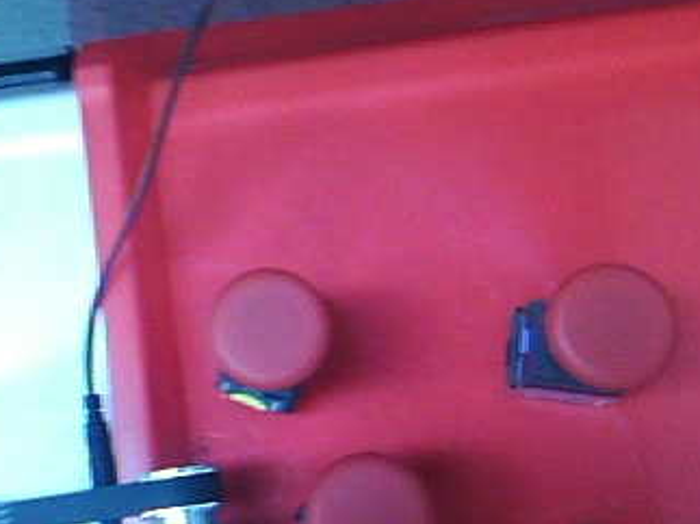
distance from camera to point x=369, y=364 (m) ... 0.398
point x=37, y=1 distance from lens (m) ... 0.333
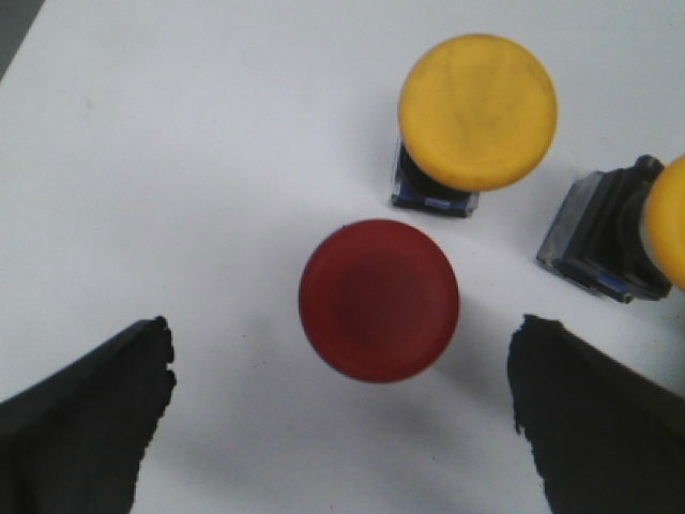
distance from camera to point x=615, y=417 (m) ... 0.077
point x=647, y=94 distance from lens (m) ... 0.201
